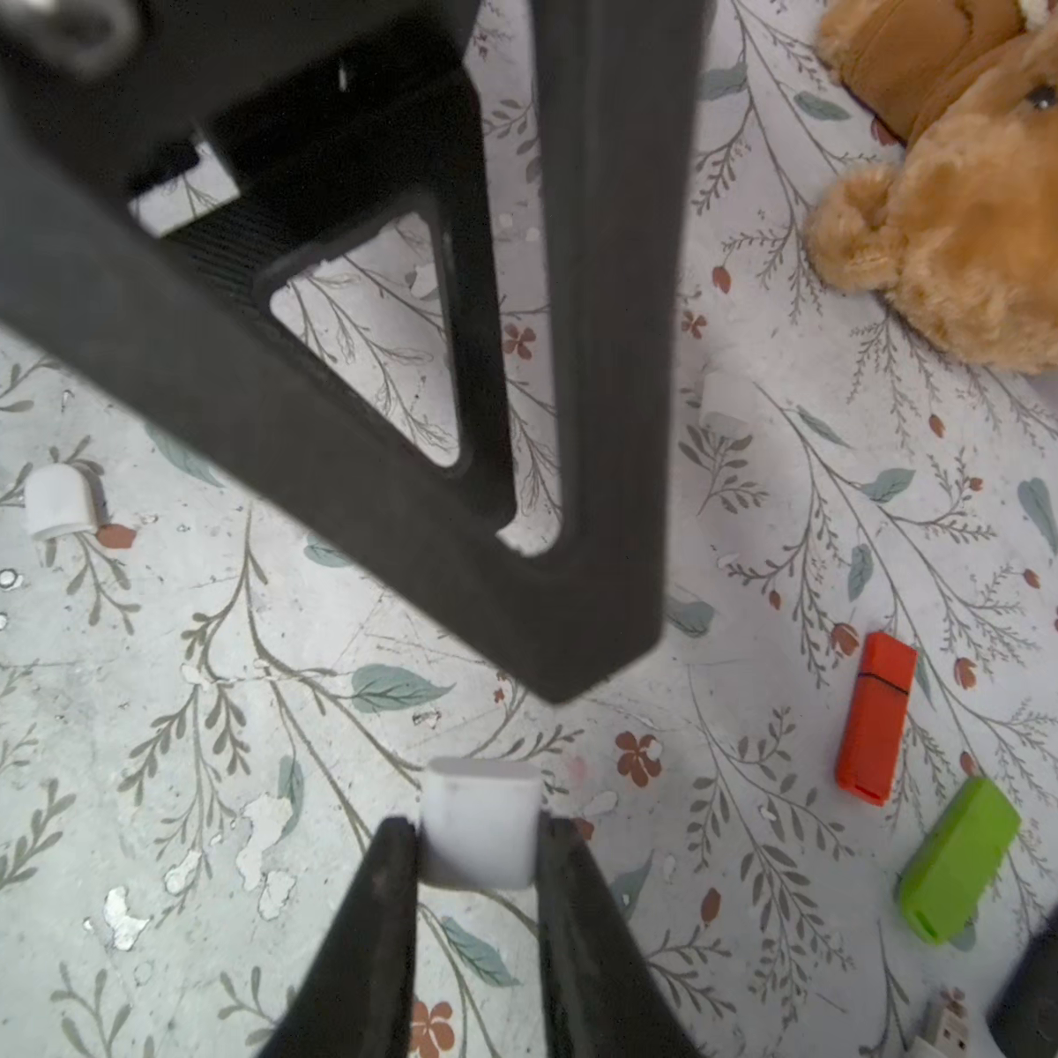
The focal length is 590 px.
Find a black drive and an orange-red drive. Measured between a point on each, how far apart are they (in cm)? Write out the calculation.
Black drive: at (1048, 979), depth: about 20.1 cm
Orange-red drive: at (878, 718), depth: about 21.1 cm
Offset in the image plane: about 9.6 cm
Depth offset = 21.1 - 20.1 = 1.0 cm
Straight-line distance = sqrt(offset in the image plane^2 + depth offset^2) = sqrt(9.6^2 + 1.0^2) = 9.7 cm
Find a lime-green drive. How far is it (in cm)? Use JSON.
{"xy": [957, 860], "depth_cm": 20.4}
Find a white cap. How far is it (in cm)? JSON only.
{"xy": [481, 815], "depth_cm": 9.4}
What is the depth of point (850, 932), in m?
0.199
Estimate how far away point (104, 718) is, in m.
0.172
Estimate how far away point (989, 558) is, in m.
0.246
